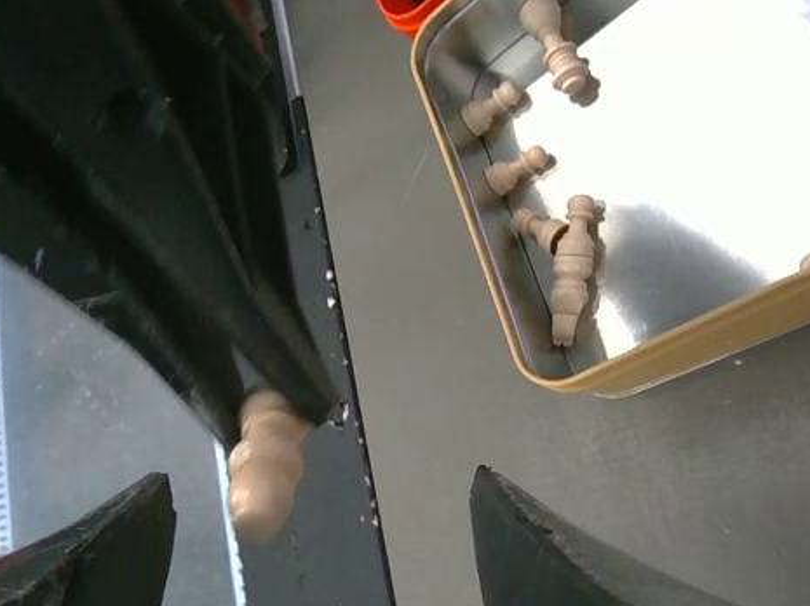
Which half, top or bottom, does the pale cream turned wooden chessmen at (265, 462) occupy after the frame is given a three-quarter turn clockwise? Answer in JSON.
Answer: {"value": "bottom"}
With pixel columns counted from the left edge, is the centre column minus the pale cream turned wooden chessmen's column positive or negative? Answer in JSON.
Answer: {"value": "positive"}
